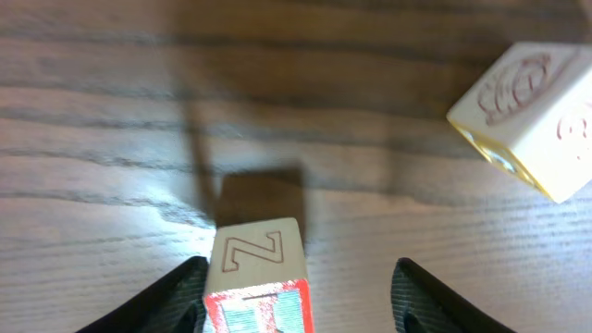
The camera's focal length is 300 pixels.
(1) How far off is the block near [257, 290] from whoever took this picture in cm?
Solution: 8.4
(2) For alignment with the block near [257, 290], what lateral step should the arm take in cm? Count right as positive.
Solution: -1.1
